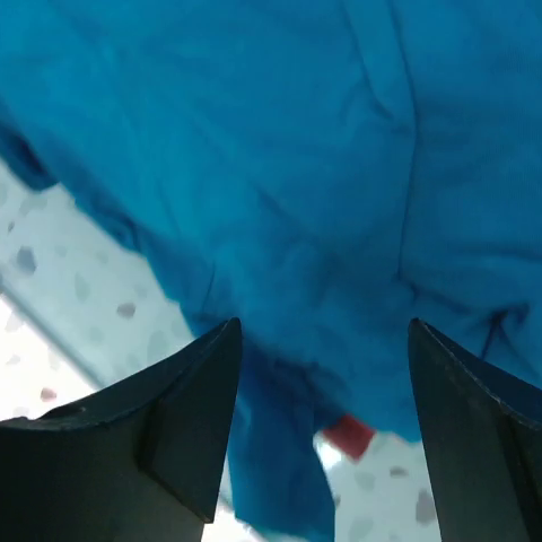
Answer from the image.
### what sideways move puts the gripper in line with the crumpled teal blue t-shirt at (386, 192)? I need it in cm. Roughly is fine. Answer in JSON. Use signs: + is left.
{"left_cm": -2}

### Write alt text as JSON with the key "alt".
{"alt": "Two dark gripper fingers over crumpled blue fabric on a pale speckled surface"}

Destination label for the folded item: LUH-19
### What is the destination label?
The destination label is LUH-19.

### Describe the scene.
A large piece of wrinkled blue fabric lies across a pale surface with a speckled, terrazzo-like pattern. Two dark gripper fingers reach in from the bottom corners, and a small red patch shows near the fabric's lower edge.

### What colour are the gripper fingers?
Black or dark grey

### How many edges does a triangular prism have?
Nine edges

